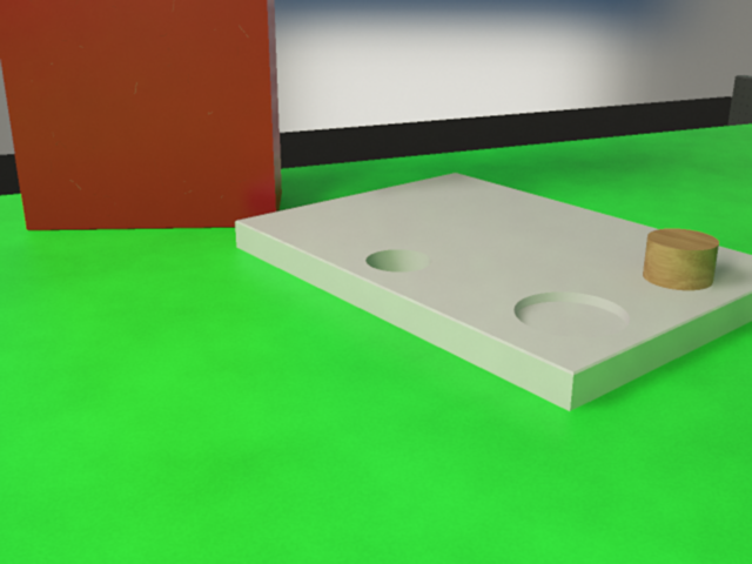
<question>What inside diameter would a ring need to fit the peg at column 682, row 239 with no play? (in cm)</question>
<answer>2.1</answer>
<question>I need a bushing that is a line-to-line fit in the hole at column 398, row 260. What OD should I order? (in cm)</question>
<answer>2.1</answer>
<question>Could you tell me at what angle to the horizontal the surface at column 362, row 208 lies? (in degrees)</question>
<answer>0</answer>
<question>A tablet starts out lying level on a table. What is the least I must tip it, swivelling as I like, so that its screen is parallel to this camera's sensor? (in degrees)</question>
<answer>68</answer>
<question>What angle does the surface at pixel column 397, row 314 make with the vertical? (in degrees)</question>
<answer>0</answer>
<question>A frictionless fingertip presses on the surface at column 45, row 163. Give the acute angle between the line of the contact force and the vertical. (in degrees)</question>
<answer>90</answer>
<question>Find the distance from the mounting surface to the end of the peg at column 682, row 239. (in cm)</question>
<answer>1.3</answer>
